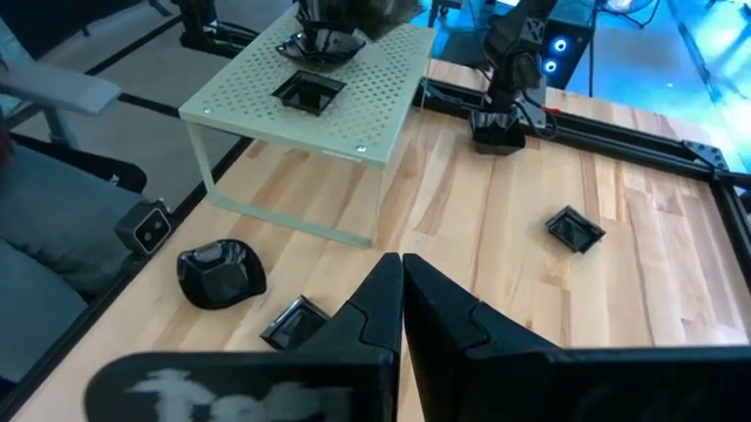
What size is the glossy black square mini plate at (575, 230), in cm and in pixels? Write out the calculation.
True span ≈ 6.1 cm
Edges: (555, 215), (593, 244)
Span in pixels = sqrt((593 - 555)^2 + (244 - 215)^2) = 48 px
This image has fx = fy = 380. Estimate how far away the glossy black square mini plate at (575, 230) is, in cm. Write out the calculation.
Depth = focal length * true span / span in pixels = 380 * 6.1 / 48 = 48.3 cm
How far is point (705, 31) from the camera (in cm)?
332.8
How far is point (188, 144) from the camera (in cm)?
182.0
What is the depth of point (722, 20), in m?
3.506
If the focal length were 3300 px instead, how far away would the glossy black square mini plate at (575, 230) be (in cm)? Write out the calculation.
Depth = focal length * true span / span in pixels = 3300 * 6.1 / 48 = 419.4 cm
